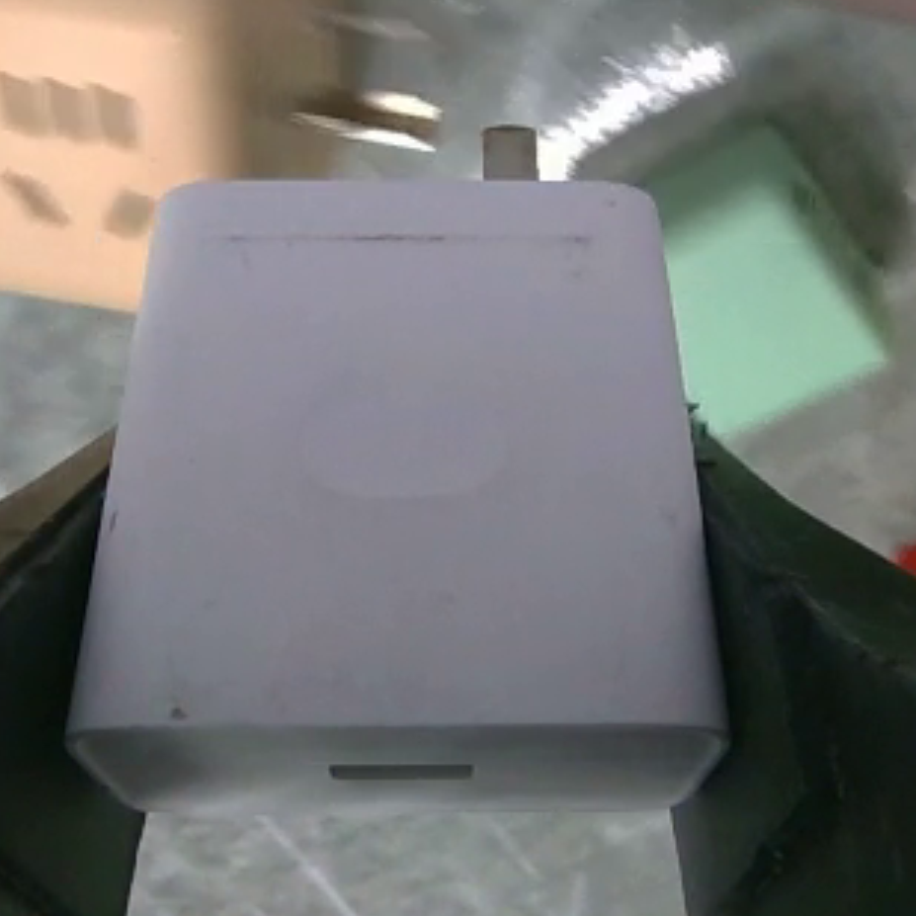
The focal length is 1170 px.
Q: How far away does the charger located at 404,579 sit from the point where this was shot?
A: 9.7 cm.
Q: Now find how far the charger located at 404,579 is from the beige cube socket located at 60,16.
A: 8.0 cm.
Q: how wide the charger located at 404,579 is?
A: 5.1 cm.
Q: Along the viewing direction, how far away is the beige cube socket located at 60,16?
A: 13.6 cm.
